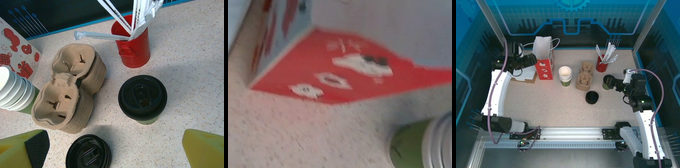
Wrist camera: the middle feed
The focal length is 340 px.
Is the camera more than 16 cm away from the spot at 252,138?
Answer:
Yes
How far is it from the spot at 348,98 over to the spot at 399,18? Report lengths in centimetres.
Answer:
Around 9.5 cm, point to point.
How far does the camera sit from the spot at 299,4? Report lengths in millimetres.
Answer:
Maybe 177 mm.
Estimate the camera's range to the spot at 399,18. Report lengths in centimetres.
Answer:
Roughly 32.8 cm.
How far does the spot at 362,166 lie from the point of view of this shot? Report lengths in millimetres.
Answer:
The spot at 362,166 sits about 424 mm away.
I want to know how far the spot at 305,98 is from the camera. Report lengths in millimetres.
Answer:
It's roughly 401 mm from the lens.
